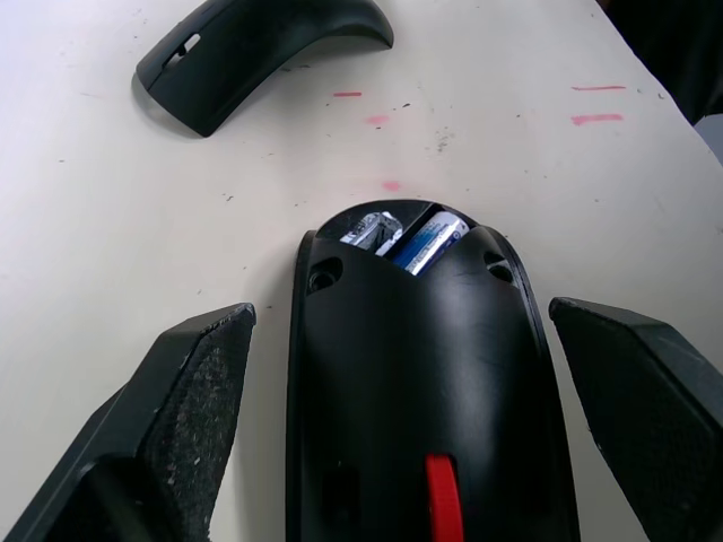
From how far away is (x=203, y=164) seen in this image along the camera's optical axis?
15.3cm

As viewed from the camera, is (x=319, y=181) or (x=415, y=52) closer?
(x=319, y=181)

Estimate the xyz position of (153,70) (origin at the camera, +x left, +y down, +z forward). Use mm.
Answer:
(75, -72, 159)

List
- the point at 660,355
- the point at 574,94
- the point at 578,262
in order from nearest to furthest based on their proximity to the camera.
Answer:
the point at 660,355 < the point at 578,262 < the point at 574,94

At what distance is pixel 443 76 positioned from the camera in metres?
0.18

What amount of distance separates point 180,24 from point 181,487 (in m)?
0.17

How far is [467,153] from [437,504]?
12.0cm

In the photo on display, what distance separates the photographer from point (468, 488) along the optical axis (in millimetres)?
81

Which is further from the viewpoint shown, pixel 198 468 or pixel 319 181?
pixel 319 181

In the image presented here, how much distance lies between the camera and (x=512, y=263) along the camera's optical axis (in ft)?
0.39

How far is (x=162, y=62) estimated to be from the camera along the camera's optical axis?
0.523ft

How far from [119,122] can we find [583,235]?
16.8cm

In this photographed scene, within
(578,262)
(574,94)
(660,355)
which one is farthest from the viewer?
(574,94)

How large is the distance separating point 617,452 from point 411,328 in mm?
45

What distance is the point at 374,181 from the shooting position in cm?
15.1

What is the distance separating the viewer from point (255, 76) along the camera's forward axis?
0.17 meters

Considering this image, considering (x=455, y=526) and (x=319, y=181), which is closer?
(x=455, y=526)

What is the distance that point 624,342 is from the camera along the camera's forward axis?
7.4 cm

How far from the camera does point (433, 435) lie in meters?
0.09

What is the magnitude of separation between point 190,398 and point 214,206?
8.9cm

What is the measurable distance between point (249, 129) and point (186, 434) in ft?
0.41

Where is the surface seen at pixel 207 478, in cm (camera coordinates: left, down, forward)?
(2.5, 3.4, 7.1)

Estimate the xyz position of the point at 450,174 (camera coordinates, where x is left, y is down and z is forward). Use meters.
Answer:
(-0.031, -0.033, 0.153)
